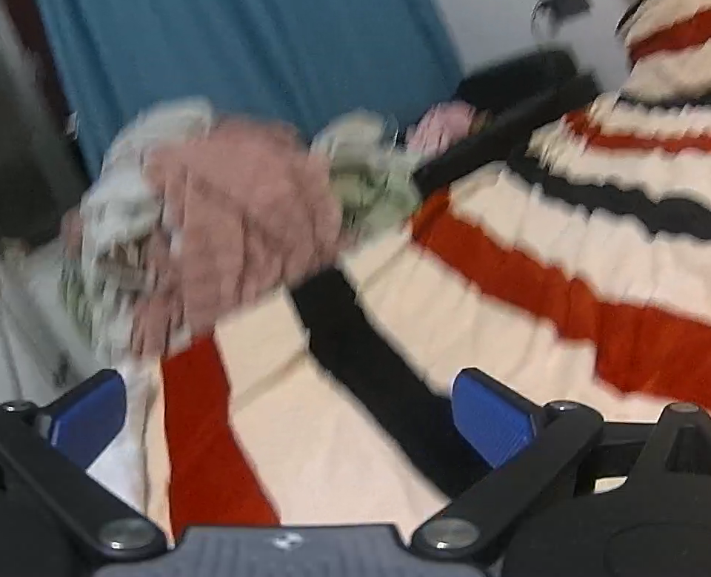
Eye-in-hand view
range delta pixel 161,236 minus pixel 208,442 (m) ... 0.78
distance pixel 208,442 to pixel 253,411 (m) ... 0.06
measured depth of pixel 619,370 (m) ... 0.38
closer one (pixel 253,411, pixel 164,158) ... pixel 253,411
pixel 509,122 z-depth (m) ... 1.31
